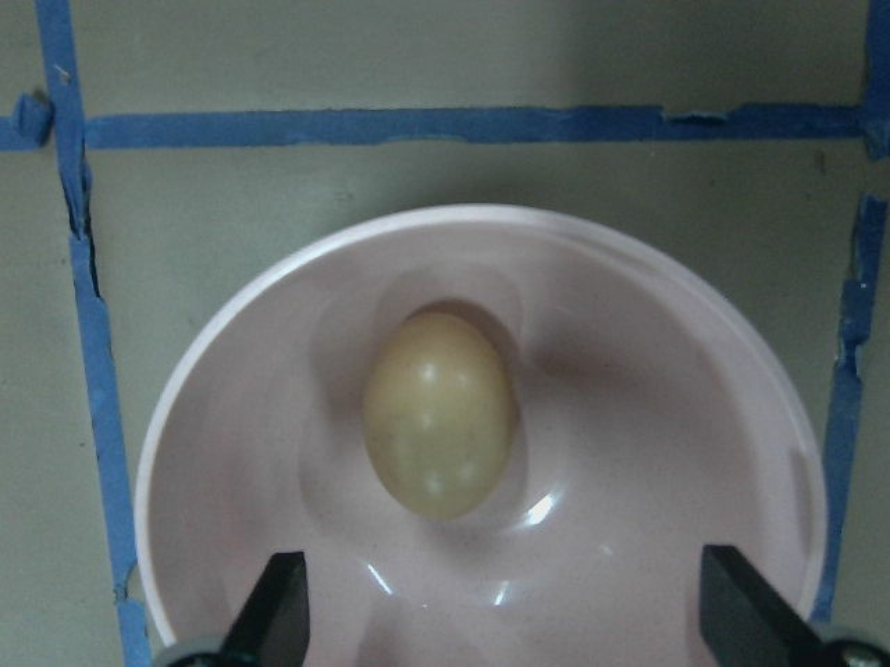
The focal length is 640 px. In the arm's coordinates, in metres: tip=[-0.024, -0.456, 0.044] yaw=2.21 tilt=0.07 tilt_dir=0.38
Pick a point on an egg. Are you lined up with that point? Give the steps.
Egg: at (440, 416)
Where the gripper would land: (491, 494)
Offset right in the image ≈ -0.014 m
Offset up in the image ≈ 0.035 m
Image right, in the arm's axes = (cos(yaw), sin(yaw)) = (cos(2.21), sin(2.21)) = (-0.597, 0.803)
Image up, in the arm's axes = (-sin(yaw), cos(yaw)) = (-0.803, -0.597)
Move = offset right · image right + offset up · image up = -0.014 · (-0.597, 0.803) + 0.035 · (-0.803, -0.597) = (-0.020, -0.032) m
New position = tip + move = (-0.024, -0.456) + (-0.020, -0.032) = (-0.044, -0.488) m
Length of the move = √((-0.020)² + (-0.032)²) = 0.038 m
Lined up (within 0.02 m)? 0.038 ≥ 0.02, so no
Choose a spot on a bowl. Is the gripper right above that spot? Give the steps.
Bowl: at (665, 443)
Where the gripper would land: (491, 494)
Offset right in the image ≈ 0.047 m
Offset up in the image ≈ 0.023 m
Image right, in the arm's axes = (cos(yaw), sin(yaw)) = (cos(2.21), sin(2.21)) = (-0.597, 0.803)
Image up, in the arm's axes = (-sin(yaw), cos(yaw)) = (-0.803, -0.597)
Move = offset right · image right + offset up · image up = 0.047 · (-0.597, 0.803) + 0.023 · (-0.803, -0.597) = (-0.047, 0.024) m
New position = tip + move = (-0.024, -0.456) + (-0.047, 0.024) = (-0.071, -0.432) m
Length of the move = √((-0.047)² + 0.024²) = 0.053 m
Lined up (within 0.02 m)? 0.053 ≥ 0.02, so no
